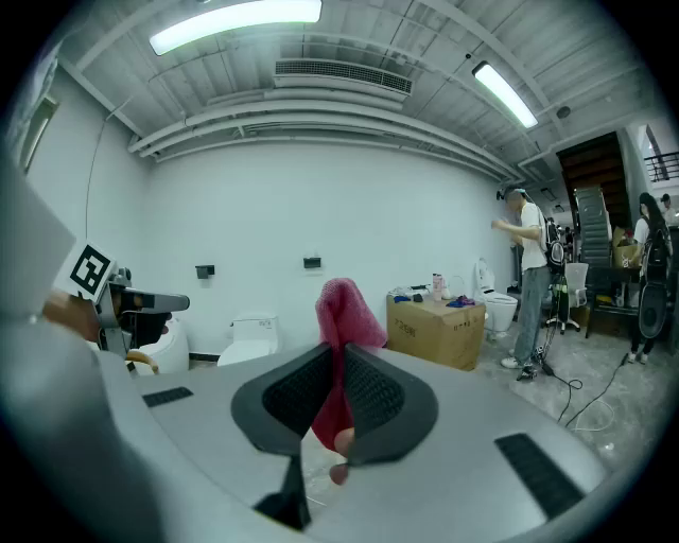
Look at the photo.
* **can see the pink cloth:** Yes.
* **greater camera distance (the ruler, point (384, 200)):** Not in frame.
